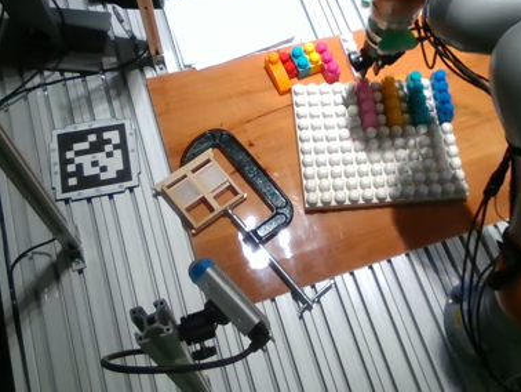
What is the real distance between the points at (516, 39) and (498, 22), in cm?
11.8
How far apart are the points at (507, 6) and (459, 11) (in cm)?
7.0
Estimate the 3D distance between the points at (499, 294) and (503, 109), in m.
0.31
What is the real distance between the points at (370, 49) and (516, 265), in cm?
58.5
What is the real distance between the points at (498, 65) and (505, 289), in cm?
36.0
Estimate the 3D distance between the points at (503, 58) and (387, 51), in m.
0.53
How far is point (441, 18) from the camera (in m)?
0.98
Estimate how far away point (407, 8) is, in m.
1.15
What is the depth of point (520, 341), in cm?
98.0
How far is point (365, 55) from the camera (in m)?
1.37
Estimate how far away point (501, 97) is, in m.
0.83
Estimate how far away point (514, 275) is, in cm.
95.0
